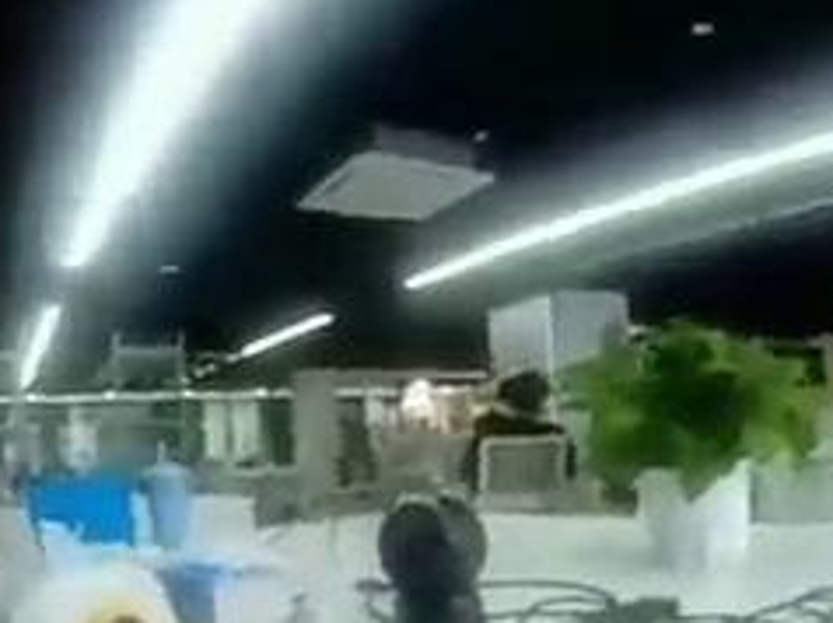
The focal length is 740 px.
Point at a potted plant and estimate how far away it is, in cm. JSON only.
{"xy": [691, 404], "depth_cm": 86.5}
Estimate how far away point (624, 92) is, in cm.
335.7
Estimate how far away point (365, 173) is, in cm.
385.3
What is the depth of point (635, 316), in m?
5.437
